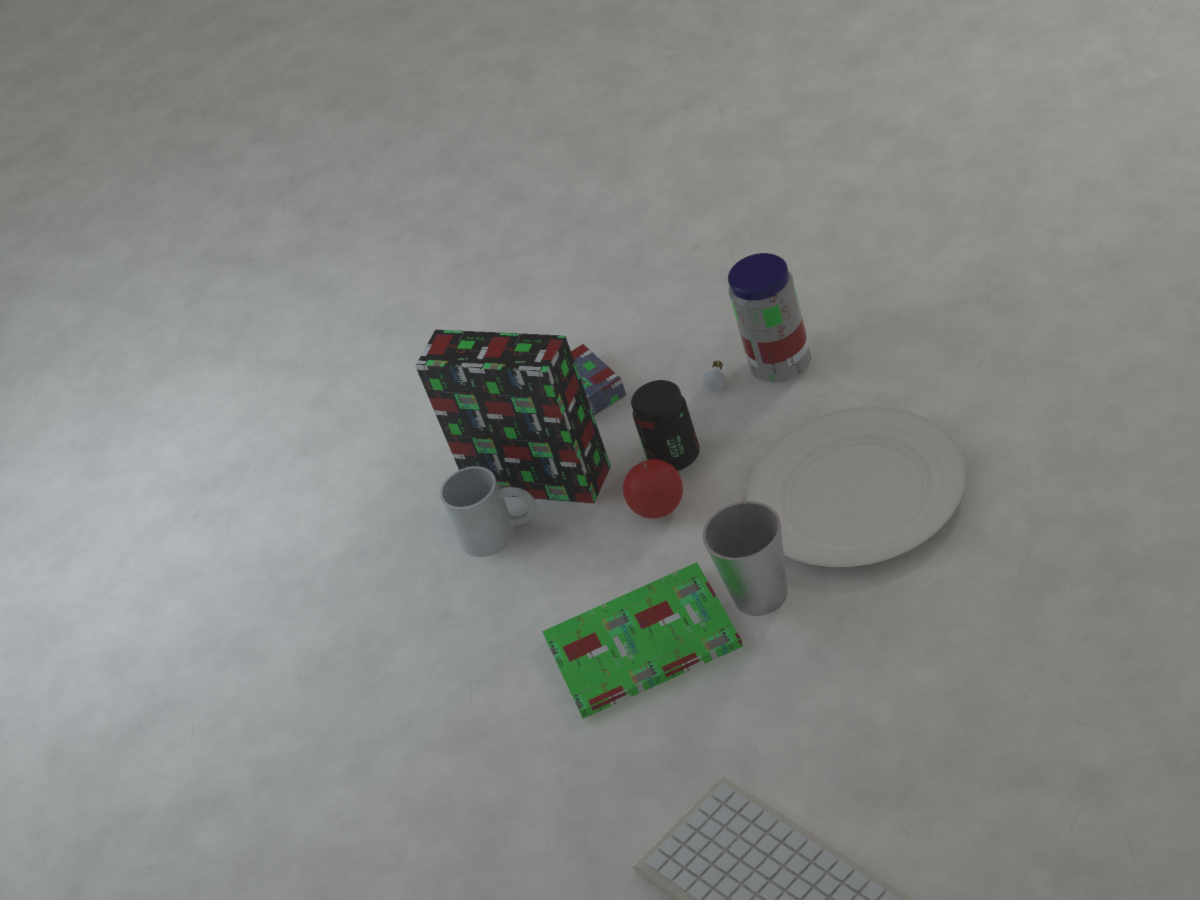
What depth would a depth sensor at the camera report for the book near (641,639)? 7.2 feet
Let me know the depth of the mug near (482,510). 7.5 feet
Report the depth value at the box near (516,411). 7.5 feet
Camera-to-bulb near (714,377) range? 8.0 feet
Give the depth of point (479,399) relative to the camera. 7.5 feet
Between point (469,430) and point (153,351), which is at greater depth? Point (153,351)
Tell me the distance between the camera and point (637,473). 7.5 feet
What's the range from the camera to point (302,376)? 8.7 feet
